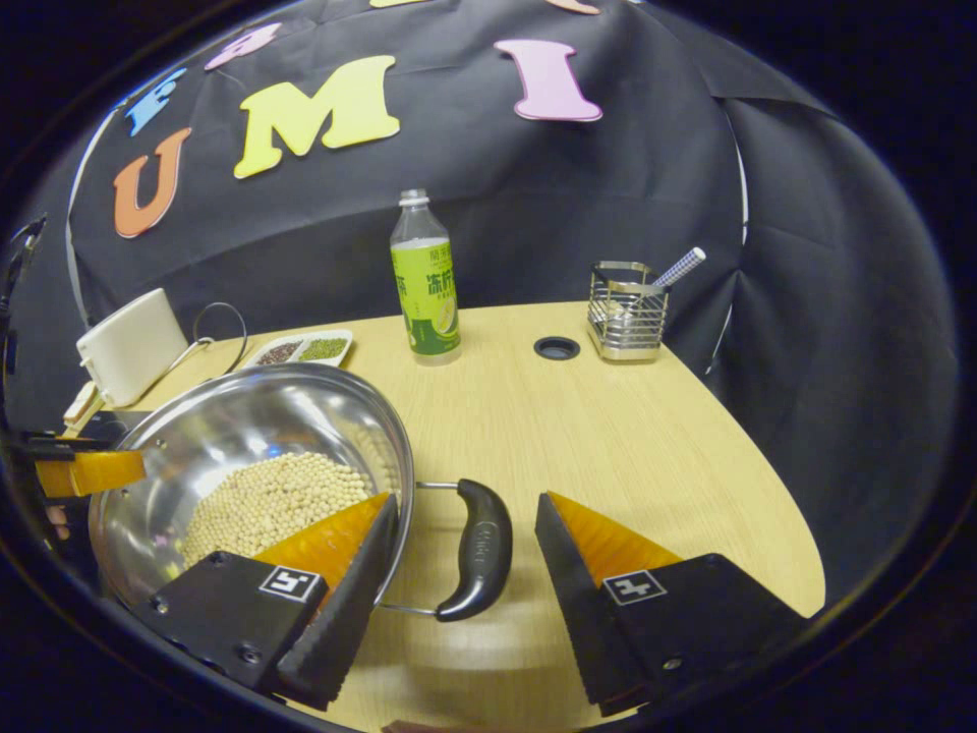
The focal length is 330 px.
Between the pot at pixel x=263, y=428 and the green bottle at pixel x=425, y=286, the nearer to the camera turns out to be the pot.
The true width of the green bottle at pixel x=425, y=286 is 0.060 m.
